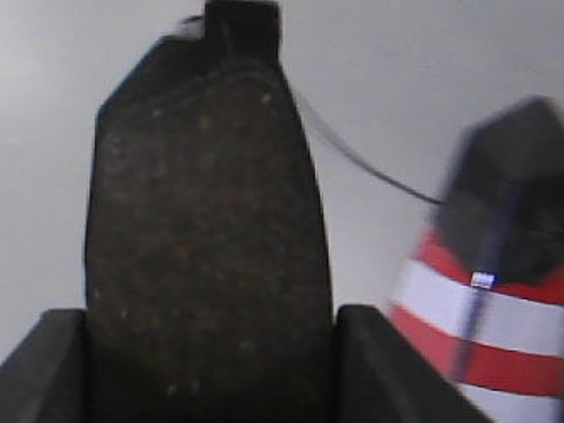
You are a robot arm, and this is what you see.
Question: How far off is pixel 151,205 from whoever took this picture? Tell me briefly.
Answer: Pixel 151,205 sits about 5 inches away.

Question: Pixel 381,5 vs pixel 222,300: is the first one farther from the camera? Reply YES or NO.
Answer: YES

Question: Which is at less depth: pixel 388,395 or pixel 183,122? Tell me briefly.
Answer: Pixel 388,395 is closer.

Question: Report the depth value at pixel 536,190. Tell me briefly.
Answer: The depth is 32 inches.

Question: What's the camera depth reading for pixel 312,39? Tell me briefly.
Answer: I'd estimate 83 inches.

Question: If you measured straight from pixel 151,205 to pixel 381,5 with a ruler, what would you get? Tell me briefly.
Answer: Close to 86 inches.

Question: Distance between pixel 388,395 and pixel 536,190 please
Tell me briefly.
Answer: Around 29 inches, point to point.

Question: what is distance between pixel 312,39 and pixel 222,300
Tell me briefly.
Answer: Straight line: 80 inches.

